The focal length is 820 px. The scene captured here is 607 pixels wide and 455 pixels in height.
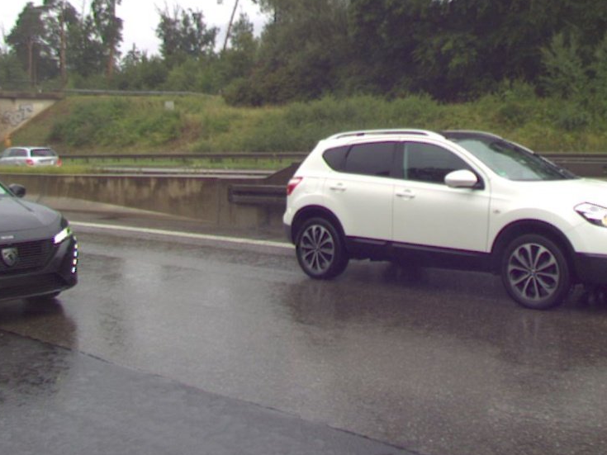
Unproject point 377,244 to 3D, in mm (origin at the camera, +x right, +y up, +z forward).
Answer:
(773, -160, 8518)

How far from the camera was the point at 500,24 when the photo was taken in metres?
53.2

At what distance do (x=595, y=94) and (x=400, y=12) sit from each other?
16.6 metres

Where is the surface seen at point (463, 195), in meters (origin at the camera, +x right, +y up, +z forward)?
(1.53, 0.30, 7.80)

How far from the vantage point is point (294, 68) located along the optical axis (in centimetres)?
6218

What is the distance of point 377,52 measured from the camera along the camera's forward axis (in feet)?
197

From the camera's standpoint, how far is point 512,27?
4730 cm

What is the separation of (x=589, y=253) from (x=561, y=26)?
45.3 metres

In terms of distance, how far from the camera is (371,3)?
2065 inches

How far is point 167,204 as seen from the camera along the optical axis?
1602 centimetres

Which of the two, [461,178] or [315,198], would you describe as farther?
[315,198]

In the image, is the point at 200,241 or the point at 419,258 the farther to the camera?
the point at 200,241

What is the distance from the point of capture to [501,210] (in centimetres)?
750

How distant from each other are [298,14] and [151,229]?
50875mm

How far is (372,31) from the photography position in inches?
2224

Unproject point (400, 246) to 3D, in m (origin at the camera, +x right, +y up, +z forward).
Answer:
(0.99, -0.19, 8.36)

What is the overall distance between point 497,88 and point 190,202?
3705cm

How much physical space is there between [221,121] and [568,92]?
25.6 metres

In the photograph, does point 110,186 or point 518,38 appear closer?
point 110,186

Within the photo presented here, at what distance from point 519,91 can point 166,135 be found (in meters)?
26.3

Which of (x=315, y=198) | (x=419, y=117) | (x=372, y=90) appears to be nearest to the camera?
(x=315, y=198)

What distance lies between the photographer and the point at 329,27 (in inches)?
2473

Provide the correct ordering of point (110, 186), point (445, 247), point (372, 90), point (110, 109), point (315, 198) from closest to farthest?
point (445, 247), point (315, 198), point (110, 186), point (372, 90), point (110, 109)
